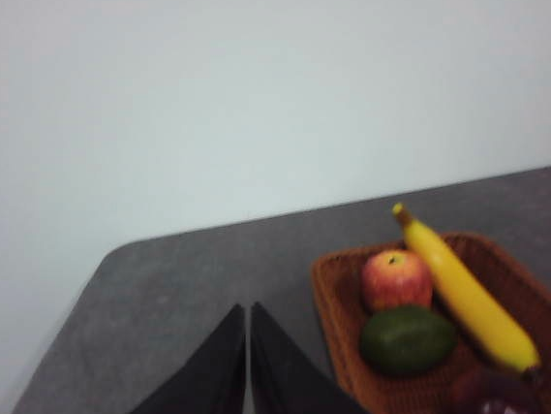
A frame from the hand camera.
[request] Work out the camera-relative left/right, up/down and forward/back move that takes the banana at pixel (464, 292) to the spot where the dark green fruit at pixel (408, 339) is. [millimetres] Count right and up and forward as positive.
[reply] [-68, -31, -44]
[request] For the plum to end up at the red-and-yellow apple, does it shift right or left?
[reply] left
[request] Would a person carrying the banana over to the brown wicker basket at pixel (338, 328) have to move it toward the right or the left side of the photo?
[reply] left
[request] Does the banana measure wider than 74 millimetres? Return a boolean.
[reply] false
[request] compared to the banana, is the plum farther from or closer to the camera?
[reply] closer
